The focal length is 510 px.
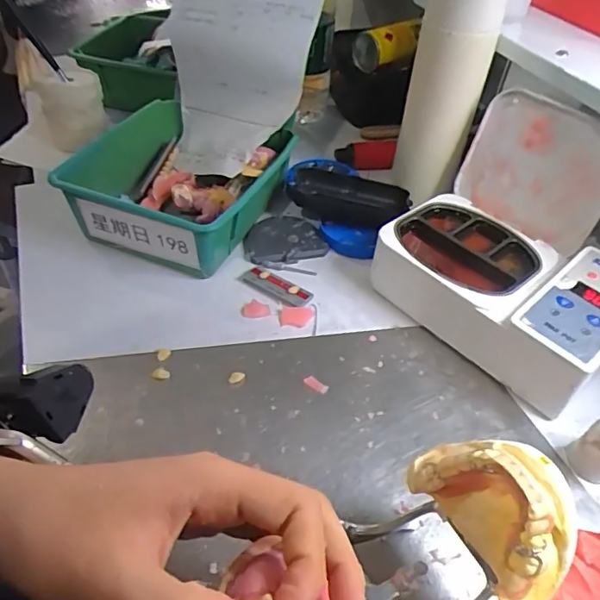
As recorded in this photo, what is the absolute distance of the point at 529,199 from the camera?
45.0 centimetres

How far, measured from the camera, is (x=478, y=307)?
0.373 meters

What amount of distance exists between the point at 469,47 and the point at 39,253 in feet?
1.345

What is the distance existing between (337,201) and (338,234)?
0.039 m

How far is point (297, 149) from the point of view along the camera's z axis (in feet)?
1.985

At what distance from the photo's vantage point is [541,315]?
35.5 cm

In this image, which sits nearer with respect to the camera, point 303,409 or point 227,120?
point 303,409

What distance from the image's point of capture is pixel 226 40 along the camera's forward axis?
465mm

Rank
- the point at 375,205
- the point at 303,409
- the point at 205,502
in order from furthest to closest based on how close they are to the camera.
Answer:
the point at 375,205, the point at 303,409, the point at 205,502

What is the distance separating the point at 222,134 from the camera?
0.527 metres

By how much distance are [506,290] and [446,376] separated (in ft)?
0.257

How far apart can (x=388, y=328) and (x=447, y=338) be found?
4.7 cm

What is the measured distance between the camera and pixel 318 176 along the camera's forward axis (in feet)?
1.673

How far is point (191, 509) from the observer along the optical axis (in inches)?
7.46

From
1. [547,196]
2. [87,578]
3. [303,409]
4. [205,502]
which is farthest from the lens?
[547,196]

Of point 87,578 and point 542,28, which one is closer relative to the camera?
point 87,578

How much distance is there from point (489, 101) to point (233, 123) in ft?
0.793

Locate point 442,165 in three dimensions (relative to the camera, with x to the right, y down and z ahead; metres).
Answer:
(0.142, -0.134, 0.511)

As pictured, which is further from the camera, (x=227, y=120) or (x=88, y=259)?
(x=227, y=120)

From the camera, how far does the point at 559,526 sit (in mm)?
218

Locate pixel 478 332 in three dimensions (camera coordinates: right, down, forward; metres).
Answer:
(0.132, 0.024, 0.379)

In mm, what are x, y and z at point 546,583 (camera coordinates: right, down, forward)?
(106, 122, 220)

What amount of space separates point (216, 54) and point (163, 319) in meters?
0.256
